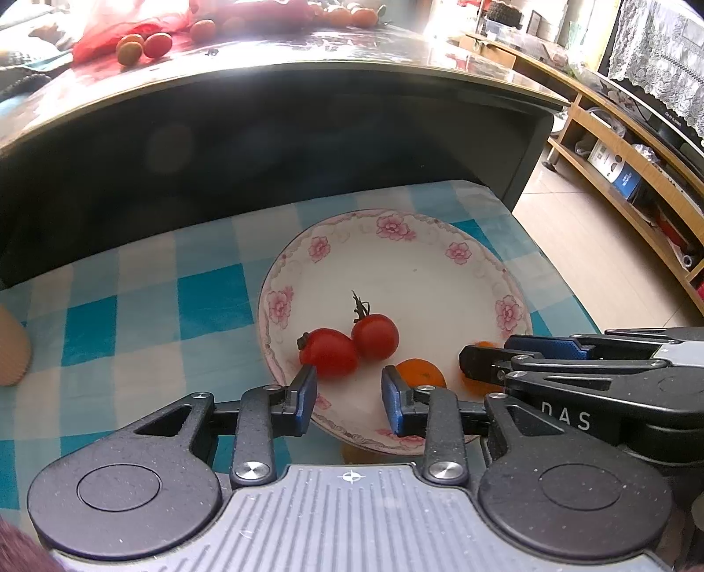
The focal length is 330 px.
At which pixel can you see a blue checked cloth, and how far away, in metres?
(132, 307), 0.220 metres

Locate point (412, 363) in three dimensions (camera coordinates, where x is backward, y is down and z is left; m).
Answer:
(-0.184, 0.038, -0.036)

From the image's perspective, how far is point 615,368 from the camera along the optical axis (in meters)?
0.088

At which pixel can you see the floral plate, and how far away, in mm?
(439,246), 259 mm

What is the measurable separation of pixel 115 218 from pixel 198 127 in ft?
0.359

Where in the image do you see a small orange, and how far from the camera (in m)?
(418, 371), 0.179 m

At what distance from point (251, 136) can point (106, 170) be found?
0.118m

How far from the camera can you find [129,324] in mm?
212

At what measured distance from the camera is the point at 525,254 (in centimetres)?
29.6

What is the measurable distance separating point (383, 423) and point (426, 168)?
248 millimetres

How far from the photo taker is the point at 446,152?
0.982ft

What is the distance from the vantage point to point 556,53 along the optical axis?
916mm

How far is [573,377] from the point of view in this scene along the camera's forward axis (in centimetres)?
9.2

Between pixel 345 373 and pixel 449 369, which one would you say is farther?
pixel 449 369

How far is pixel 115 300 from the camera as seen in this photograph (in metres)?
0.221

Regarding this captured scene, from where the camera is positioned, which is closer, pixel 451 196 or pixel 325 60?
pixel 325 60

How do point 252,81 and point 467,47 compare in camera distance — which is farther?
point 467,47

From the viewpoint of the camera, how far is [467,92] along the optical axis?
9.31 inches

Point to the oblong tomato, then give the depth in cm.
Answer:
(329,351), 18.6 cm

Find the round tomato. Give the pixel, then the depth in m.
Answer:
[374, 335], 0.198 m

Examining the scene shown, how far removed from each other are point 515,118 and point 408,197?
0.154 metres

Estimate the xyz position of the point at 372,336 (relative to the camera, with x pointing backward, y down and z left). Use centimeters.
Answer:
(-19.8, 2.4, -1.3)
